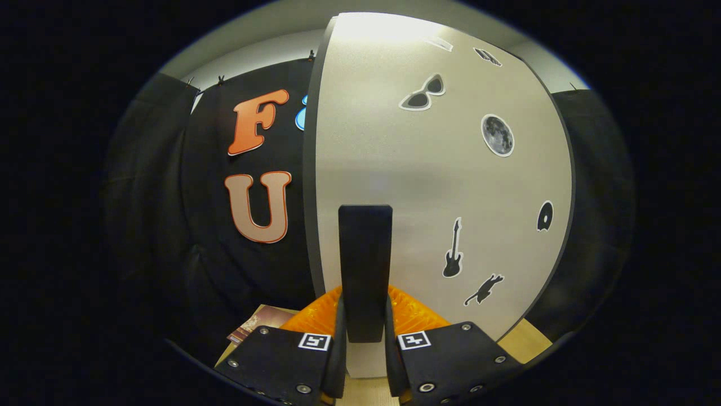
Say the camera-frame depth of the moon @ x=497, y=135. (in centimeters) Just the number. 12.4
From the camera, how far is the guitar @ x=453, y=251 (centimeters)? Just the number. 14.6
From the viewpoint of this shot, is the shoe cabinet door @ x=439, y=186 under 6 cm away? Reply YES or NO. NO
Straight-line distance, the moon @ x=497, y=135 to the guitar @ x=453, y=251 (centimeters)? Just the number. 13.0
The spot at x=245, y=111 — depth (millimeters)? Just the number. 557
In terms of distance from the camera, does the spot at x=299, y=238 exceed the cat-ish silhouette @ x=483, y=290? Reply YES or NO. YES
